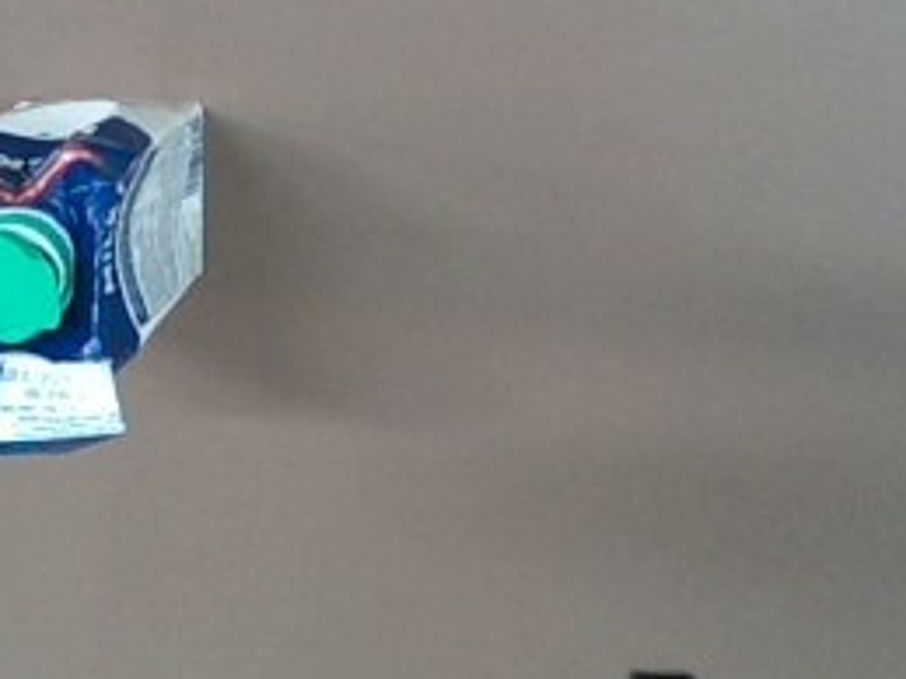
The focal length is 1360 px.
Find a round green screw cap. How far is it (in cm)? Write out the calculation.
Pixel: (15, 257)
Endpoints: (10, 211), (10, 344)
Apparent size = 344 - 211 = 133 px
True size: about 3.5 cm
Depth = focal length * true size / apparent size = 1360 * 3.5 / 133 = 35.8 cm
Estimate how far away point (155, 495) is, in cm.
57.8
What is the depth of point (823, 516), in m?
0.580
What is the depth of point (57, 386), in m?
0.354
